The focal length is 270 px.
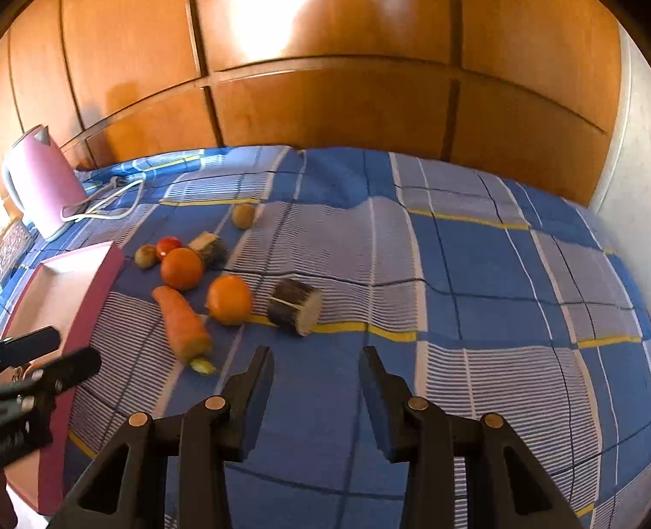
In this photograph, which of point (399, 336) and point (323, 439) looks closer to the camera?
point (323, 439)

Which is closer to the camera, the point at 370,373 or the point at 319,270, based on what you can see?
the point at 370,373

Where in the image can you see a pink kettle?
[42,175]

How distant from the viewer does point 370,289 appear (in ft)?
0.675

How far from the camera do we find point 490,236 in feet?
0.818

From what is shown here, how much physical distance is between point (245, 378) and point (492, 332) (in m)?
0.183

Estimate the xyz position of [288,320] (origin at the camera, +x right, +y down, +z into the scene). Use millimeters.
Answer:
(-23, 36, 166)

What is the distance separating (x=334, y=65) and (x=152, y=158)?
38.3cm

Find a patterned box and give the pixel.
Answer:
[10,249]

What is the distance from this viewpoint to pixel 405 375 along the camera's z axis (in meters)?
0.152

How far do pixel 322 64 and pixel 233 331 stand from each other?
374 mm

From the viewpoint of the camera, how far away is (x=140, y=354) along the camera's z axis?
6.49 inches

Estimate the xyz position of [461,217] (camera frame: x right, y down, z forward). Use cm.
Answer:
(15.5, -5.6, 27.1)

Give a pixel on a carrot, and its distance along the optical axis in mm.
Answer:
[184,322], 163 mm

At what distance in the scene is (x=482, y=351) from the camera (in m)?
0.163

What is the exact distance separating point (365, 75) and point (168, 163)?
0.388 meters

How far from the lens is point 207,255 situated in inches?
8.62

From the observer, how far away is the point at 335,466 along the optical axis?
116 mm

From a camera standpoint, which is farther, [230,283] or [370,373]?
[230,283]

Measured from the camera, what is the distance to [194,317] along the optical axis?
171 mm

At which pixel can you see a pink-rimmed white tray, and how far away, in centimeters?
[102,279], 20.2 centimeters
